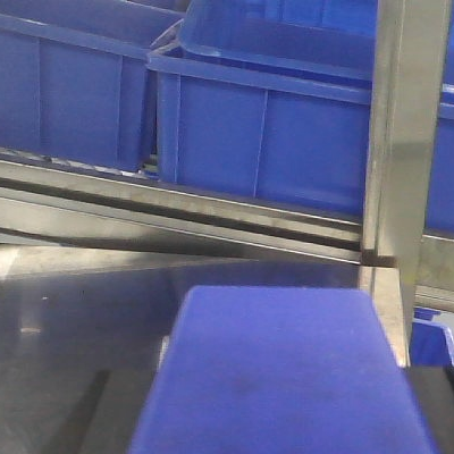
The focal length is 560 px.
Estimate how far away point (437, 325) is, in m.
1.163
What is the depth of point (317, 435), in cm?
7.9
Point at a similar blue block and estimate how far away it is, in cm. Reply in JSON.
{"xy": [283, 434], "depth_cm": 7.9}
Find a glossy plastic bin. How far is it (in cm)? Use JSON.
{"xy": [39, 76], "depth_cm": 68.3}
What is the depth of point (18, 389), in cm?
42.5
